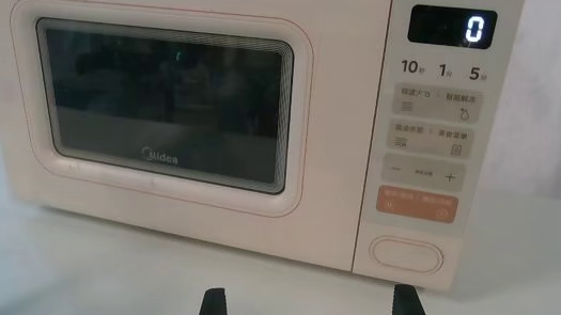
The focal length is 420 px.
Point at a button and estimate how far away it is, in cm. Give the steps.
Pixel: (410, 255)
Edges: (369, 249), (441, 260)
Apparent size = sqrt((441 - 369)**2 + (260 - 249)**2) = 73 px
Real size ~ 5.6 cm
Depth = focal length * real size / apparent size = 420 * 5.6 / 73 = 32.2 cm
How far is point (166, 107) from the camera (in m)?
0.351
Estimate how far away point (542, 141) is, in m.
0.617
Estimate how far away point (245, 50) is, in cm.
31.4
